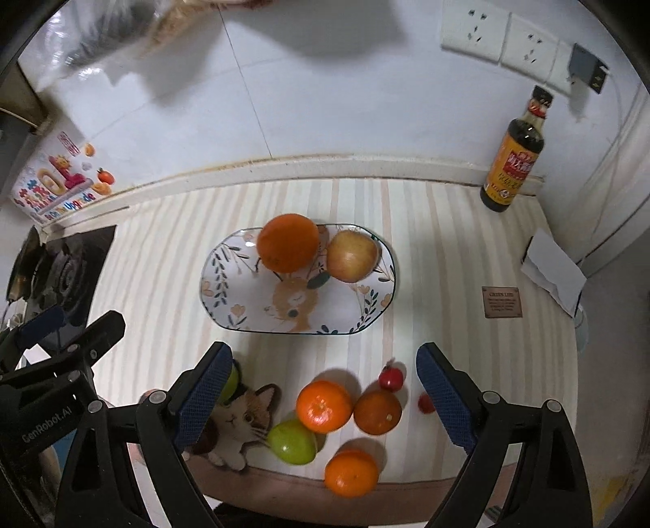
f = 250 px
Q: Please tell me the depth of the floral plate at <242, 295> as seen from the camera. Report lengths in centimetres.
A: Depth: 35.4 cm.
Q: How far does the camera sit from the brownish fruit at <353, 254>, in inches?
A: 11.7 in or so.
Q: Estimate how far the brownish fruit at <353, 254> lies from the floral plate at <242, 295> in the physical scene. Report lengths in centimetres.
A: About 17.3 cm.
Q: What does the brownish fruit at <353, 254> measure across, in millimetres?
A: It's about 62 mm across.
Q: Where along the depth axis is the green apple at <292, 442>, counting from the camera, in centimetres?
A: Somewhere near 23.3 cm.
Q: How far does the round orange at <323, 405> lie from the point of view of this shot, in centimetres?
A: It's roughly 24.6 cm from the lens.
